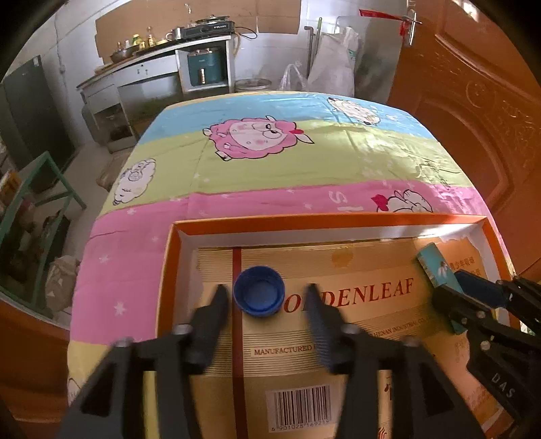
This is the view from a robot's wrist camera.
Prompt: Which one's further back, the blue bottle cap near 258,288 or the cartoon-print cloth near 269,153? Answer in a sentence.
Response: I'd go with the cartoon-print cloth.

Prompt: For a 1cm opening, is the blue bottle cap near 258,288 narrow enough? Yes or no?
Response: No.

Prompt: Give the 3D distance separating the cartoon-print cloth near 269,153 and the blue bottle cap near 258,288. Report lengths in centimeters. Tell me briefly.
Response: About 15.1cm.

